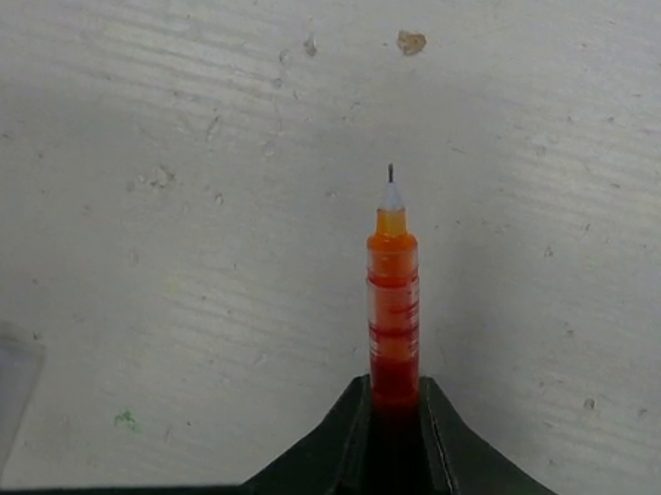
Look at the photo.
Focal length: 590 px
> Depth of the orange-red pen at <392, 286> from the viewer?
4.1 in.
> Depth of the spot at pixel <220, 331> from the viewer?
6.2 in.
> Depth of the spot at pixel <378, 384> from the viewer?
4.5 in.
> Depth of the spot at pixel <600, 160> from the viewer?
5.2 in.
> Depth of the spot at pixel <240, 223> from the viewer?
6.0 in.
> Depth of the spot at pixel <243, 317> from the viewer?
6.1 in.
